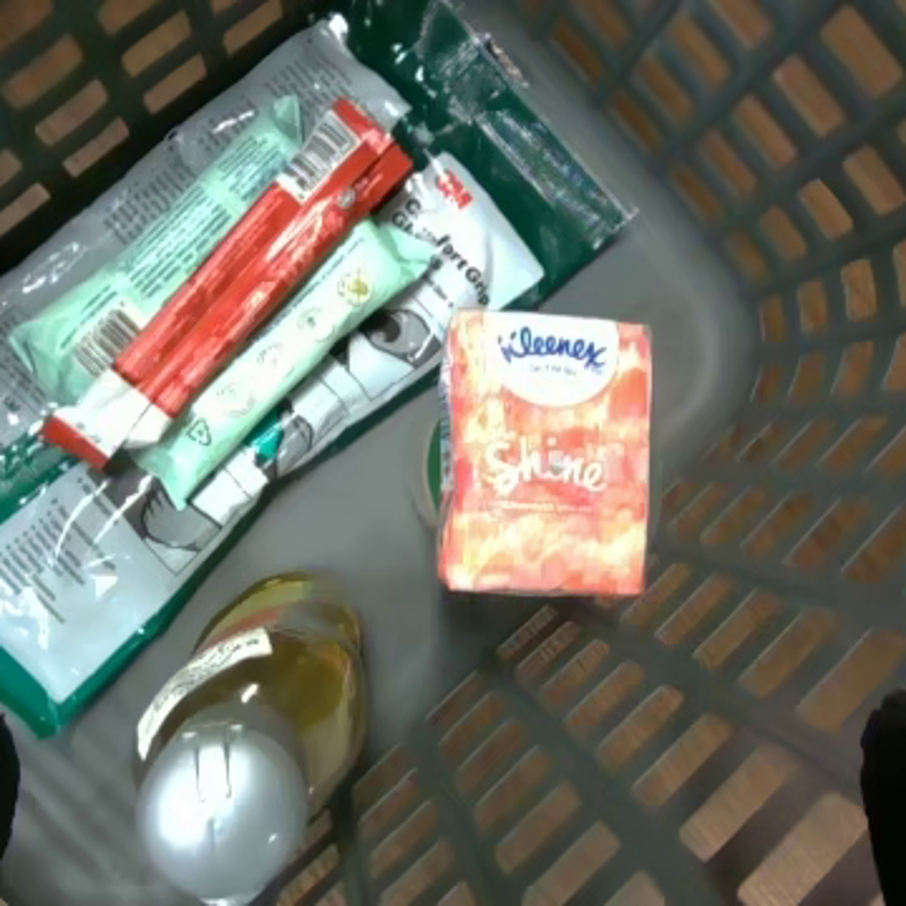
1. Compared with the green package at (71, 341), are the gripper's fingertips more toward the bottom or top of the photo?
bottom
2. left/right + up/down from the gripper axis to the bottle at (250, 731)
left 35 millimeters and down 43 millimeters
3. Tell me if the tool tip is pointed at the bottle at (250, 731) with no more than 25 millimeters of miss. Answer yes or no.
no
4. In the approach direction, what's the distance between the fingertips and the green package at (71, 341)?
189 millimeters
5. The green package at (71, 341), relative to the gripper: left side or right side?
left
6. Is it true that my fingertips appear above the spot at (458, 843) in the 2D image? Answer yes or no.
yes
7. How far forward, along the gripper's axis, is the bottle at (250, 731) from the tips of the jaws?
45 millimeters
